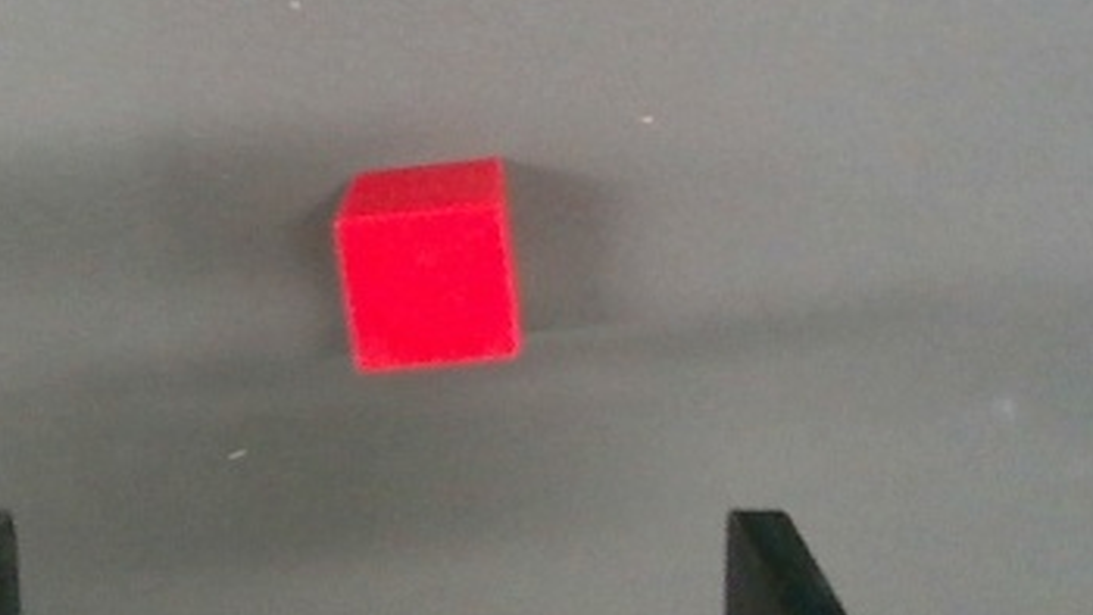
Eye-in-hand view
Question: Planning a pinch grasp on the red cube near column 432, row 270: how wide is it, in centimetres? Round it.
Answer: Roughly 4 centimetres

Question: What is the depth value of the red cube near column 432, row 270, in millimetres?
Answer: Roughly 245 millimetres

